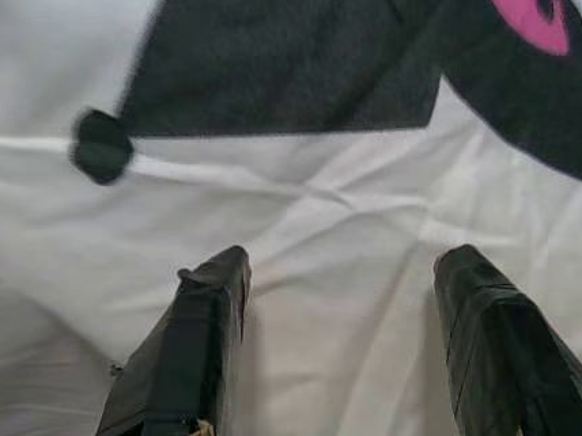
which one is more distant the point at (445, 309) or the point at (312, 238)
point at (312, 238)
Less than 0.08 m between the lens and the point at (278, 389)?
No
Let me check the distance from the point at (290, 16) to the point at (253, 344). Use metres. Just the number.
0.079
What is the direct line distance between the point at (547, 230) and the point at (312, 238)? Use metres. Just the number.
0.061
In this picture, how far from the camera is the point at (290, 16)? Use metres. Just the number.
0.131
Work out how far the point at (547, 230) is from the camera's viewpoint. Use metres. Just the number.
0.143
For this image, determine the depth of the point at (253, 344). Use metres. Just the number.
0.133
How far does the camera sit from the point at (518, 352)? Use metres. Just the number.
0.074
